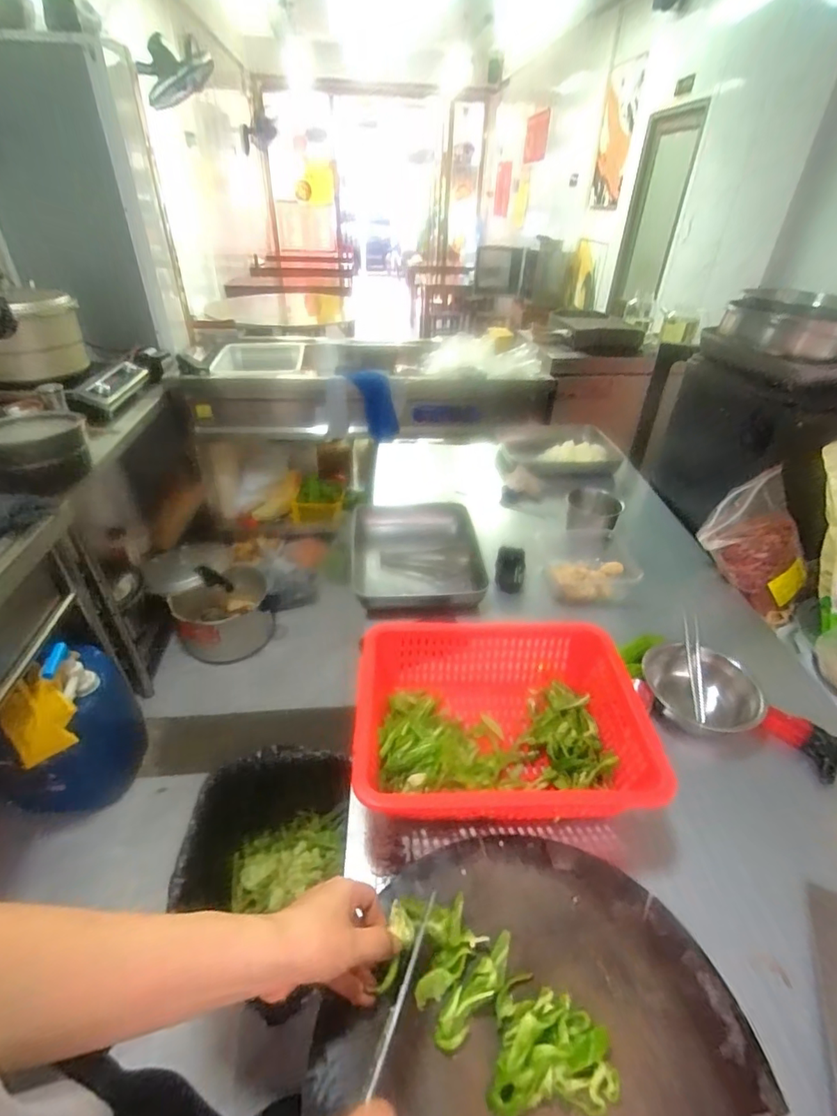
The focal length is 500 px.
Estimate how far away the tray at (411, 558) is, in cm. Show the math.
Edge pixels: (350, 565), (485, 566)
True span ≈ 26.1 cm
Span in the image = √((485 − 350)² + (566 − 565)²) = 135 px
Depth = focal length × true span ÷ span in the image = 500 × 26.1 ÷ 135 = 96.7 cm
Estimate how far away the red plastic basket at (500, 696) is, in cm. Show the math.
Edge pixels: (351, 769), (674, 771)
True span ≈ 39.7 cm
Span in the image = √((674 − 351)² + (771 − 769)²) = 323 px
Depth = focal length × true span ÷ span in the image = 500 × 39.7 ÷ 323 = 61.5 cm
